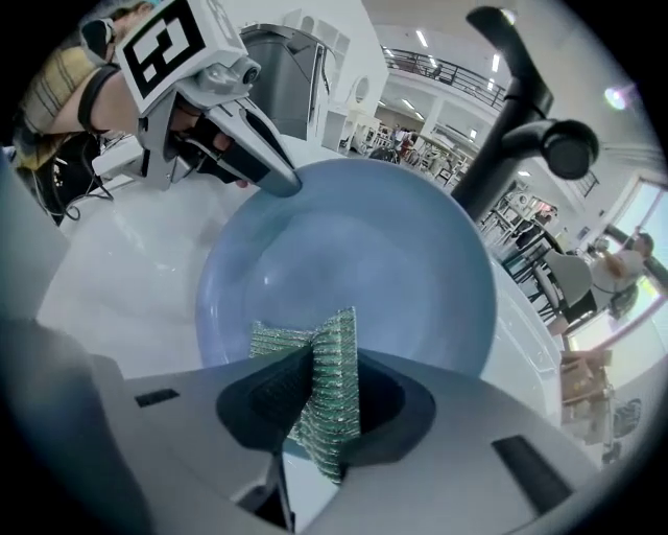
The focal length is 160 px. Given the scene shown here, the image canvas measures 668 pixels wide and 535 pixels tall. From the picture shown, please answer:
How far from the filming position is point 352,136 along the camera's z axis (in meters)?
2.43

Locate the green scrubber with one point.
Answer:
[335,366]

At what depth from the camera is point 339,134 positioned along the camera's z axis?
2016mm

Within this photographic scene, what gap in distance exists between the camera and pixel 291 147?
0.24 m

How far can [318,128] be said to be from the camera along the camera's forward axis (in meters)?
0.94

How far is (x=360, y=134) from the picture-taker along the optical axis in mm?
2462
